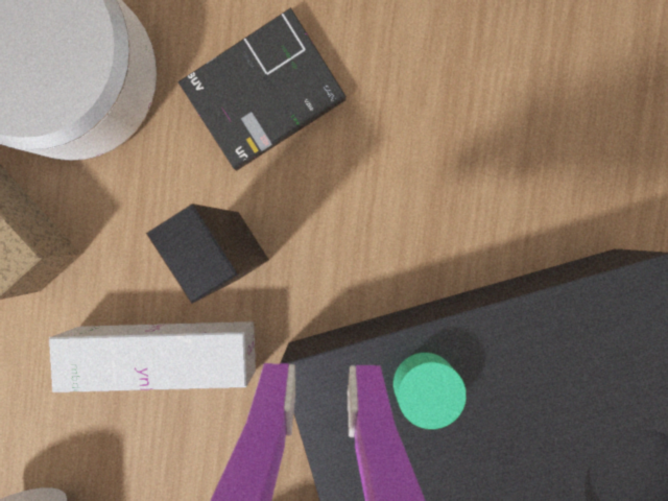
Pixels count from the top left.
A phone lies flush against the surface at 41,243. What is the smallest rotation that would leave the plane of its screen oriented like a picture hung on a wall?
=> 0°.
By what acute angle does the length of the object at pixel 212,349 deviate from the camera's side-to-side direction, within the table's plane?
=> 2°.
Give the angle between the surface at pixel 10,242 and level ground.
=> 0°.
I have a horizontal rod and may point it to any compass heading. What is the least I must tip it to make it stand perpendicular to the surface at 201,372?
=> 90°.
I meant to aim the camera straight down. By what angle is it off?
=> 3°.
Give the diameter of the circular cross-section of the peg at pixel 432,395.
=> 1 in.
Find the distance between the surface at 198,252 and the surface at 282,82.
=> 4 in.
